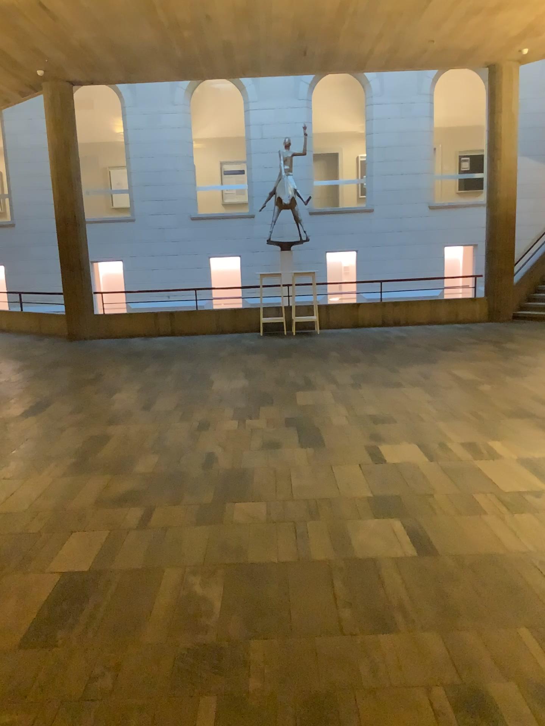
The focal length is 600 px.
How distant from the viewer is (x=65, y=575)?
9.73 ft

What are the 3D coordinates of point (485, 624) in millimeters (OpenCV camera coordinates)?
(879, 1105, 2475)

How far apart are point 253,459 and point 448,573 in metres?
1.97

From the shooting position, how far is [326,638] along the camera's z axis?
2.43 meters

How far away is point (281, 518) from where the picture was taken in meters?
3.53

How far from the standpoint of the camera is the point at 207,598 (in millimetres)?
2734

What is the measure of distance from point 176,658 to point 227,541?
946 mm

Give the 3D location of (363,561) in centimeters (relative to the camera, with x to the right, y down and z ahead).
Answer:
(46, 103, 300)

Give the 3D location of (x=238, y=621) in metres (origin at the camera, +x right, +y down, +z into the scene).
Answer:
(-0.14, 1.13, 2.56)

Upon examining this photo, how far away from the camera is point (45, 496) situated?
3.94 meters

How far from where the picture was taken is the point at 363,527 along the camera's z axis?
3365 millimetres

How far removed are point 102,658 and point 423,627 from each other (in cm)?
129

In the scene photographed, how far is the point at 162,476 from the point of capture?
4.25 metres

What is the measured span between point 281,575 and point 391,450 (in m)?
1.92

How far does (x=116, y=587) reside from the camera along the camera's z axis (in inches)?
112

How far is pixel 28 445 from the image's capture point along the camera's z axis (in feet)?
16.2
